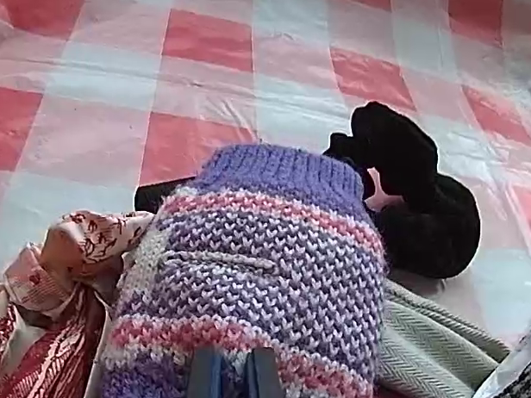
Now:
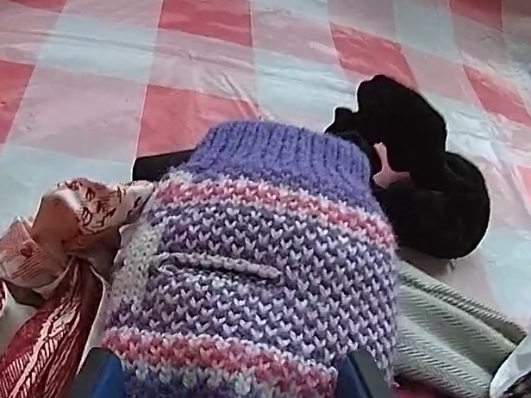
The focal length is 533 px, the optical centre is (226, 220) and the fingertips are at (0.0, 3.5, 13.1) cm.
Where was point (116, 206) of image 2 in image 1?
[117, 236]
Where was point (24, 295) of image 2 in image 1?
[34, 318]
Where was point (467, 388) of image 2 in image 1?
out of view
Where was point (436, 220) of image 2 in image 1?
[427, 243]
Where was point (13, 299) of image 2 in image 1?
[23, 321]
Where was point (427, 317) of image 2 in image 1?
[414, 333]
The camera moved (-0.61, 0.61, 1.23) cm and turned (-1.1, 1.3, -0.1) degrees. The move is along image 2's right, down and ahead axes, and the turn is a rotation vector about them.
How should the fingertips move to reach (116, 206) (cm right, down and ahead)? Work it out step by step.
Match in image 1: (117, 236)
Lens distortion: small
Without the rotation = (117, 236) rotated by (1.1, -1.3, 0.1) degrees = (104, 226)
Disparity in y = 226 − 206 = 20 px
Pixels from centre = 226 − 220 = 6 px
Depth = (focal length × move down − pixels from centre × move ahead) / disparity = (533 × 0.61 − 6 × 1.23) / 20 = (325.13 − 7.38) / 20 = 317.75 / 20 = 15.9 cm
Right of the camera = (x − centre x) × depth / focal length = (116 − 226) × 15.9 / 533 = -3.3 cm
Down from the camera = (y − centre y) × depth / focal length = (206 − 220) × 15.9 / 533 = -0.4 cm
Offset = (right, down, depth) − fingertips = (-3.3, -0.4, 15.9) − (0.0, 3.5, 13.1) = (-3.3, -3.9, 2.8) cm
Would the fingertips close on that exact spot? no
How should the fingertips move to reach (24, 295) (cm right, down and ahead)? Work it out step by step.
Match in image 1: (34, 318)
Lens distortion: too large to triangulate
Depth ≈ 15.3 cm
Right of the camera ≈ -6.2 cm
Down from the camera ≈ 2.3 cm
Offset = (right, down, depth) − fingertips = (-6.2, 2.3, 15.3) − (0.0, 3.5, 13.1) = (-6.2, -1.2, 2.2) cm
Would the fingertips close on that exact spot? no
